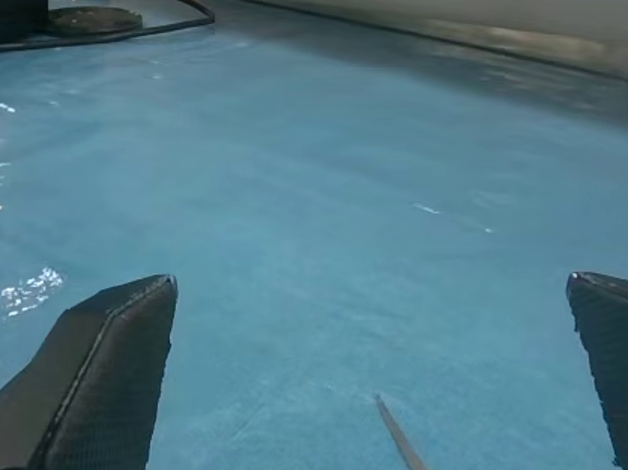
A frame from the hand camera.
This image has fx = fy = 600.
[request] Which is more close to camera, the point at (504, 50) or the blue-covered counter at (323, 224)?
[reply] blue-covered counter at (323, 224)
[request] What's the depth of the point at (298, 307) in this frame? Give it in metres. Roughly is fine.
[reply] 0.24
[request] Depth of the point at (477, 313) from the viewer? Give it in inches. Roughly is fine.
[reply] 9
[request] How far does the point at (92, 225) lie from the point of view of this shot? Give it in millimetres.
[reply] 274
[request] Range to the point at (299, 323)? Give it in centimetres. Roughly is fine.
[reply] 23
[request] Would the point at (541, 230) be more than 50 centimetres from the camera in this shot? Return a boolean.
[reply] false
